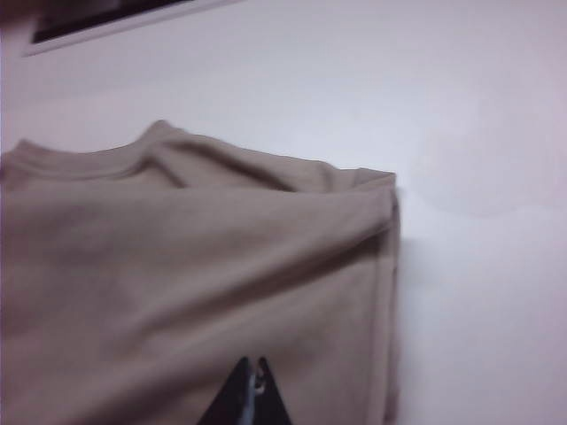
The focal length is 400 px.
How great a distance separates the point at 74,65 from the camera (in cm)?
43.5

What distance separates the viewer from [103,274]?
308 mm

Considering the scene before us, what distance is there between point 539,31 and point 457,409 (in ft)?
0.749

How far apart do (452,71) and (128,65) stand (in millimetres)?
300

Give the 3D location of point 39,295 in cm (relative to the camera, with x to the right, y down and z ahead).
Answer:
(-20.3, 6.9, 33.0)

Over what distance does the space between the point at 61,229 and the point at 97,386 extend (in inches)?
5.14

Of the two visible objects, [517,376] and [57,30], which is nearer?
[517,376]

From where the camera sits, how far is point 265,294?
0.253m

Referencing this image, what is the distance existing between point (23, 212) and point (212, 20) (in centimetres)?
23.5

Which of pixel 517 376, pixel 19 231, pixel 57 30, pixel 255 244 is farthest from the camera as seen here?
pixel 57 30

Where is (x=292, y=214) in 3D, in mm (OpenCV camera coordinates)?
(3, 2, 258)

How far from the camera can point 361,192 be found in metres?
0.254

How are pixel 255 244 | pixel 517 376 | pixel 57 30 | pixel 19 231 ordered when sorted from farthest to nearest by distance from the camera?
pixel 57 30, pixel 19 231, pixel 255 244, pixel 517 376

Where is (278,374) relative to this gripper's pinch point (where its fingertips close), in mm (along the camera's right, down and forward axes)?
(3, 55, 132)

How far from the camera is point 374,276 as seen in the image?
0.237 meters

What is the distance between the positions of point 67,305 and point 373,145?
0.262 meters

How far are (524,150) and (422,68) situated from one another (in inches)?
3.39

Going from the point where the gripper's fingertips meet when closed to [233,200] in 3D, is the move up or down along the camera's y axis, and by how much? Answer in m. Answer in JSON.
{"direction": "up", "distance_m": 0.045}

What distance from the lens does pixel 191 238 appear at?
0.279 m

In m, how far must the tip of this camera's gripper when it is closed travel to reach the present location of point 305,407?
0.143

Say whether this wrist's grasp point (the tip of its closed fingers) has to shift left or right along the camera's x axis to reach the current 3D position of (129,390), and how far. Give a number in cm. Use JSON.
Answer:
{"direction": "left", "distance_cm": 8.8}

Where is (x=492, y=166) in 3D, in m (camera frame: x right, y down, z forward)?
(0.120, -0.026, 0.239)

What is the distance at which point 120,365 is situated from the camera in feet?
0.885

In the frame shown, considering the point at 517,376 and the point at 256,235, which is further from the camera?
the point at 256,235

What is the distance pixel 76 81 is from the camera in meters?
0.425

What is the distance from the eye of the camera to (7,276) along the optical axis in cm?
34.3

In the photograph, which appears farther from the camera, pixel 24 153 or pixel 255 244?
pixel 24 153
